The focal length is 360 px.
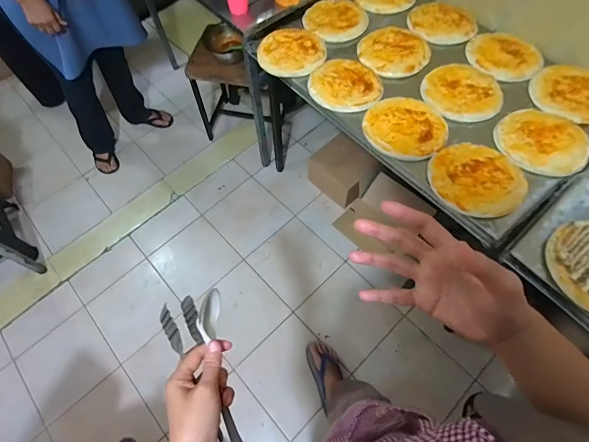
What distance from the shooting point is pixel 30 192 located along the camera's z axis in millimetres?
1700

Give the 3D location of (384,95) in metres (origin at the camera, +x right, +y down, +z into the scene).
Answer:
(0.259, -0.364, 1.039)

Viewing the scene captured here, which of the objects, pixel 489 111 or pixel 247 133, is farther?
pixel 247 133

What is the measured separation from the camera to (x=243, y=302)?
1.43m

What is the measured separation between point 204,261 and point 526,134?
1.21 meters

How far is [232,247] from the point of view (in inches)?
61.67

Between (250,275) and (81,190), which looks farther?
(81,190)

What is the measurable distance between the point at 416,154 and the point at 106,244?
1.36 m

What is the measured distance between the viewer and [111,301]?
1.47 metres

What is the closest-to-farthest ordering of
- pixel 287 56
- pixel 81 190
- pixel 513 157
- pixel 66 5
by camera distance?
1. pixel 513 157
2. pixel 287 56
3. pixel 66 5
4. pixel 81 190

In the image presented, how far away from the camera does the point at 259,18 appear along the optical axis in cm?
110.4

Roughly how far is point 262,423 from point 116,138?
5.150 ft

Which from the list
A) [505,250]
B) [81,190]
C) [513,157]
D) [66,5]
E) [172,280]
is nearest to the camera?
[505,250]

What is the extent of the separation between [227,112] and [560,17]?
56.17 inches

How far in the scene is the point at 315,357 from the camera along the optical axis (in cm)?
126.3

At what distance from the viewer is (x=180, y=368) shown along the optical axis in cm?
40.6

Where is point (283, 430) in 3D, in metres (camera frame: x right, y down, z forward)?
(-0.041, 0.715, 1.256)

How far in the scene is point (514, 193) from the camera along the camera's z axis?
2.647ft

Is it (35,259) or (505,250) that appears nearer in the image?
(505,250)

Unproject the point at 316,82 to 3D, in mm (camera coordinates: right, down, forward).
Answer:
(59, -388, 996)

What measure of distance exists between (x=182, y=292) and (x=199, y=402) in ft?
3.75

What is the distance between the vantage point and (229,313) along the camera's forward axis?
4.617 feet

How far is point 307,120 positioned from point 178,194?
0.75m
